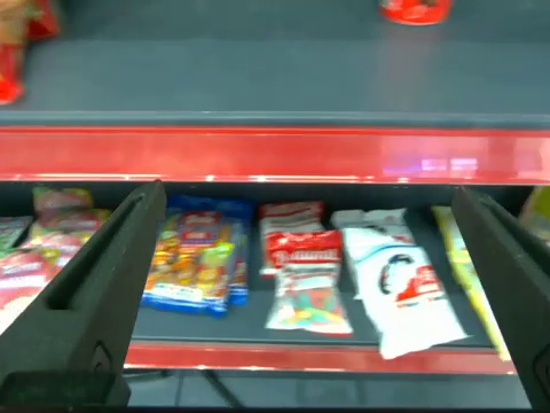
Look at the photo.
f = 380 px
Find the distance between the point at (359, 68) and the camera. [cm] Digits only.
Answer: 32.3
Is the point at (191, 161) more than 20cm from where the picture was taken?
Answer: Yes
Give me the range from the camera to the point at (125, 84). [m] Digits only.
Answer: 0.316
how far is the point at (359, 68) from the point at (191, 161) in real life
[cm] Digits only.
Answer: 16.5
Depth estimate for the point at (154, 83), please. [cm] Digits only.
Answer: 31.5
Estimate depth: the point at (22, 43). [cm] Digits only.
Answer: 35.4
